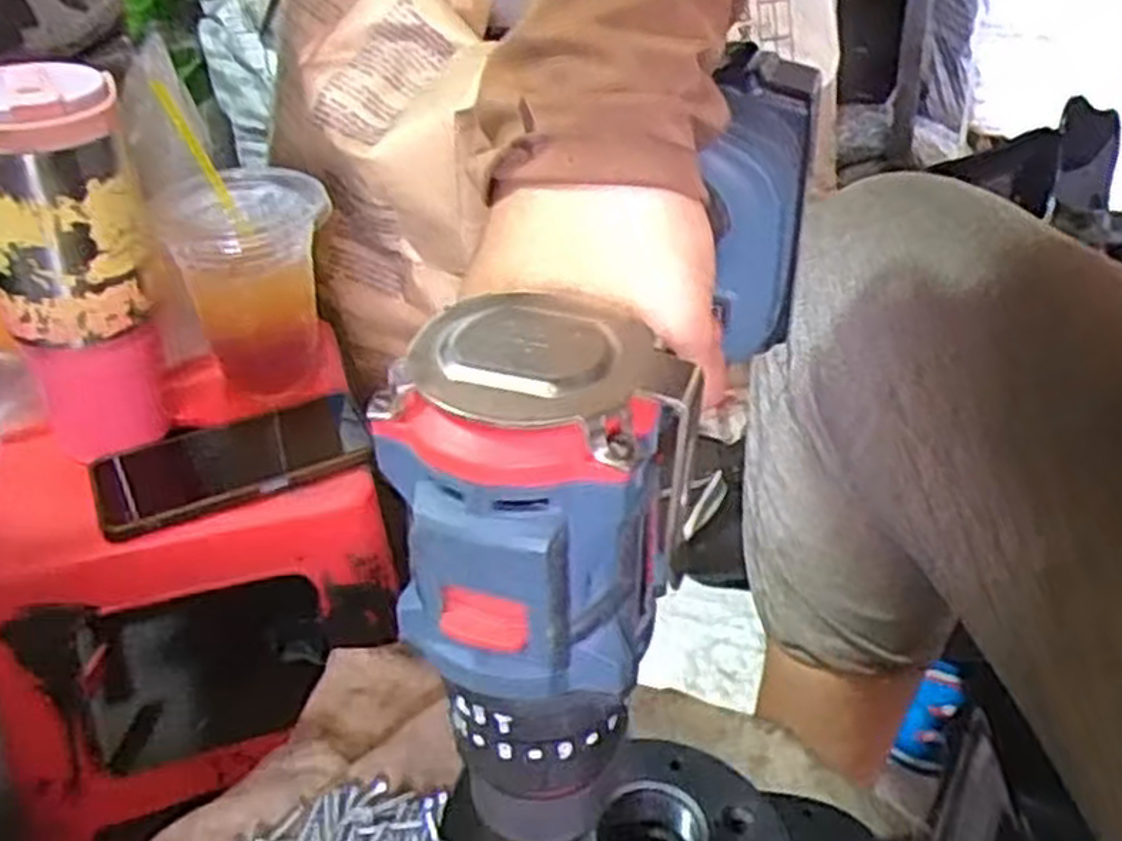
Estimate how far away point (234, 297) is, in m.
0.647
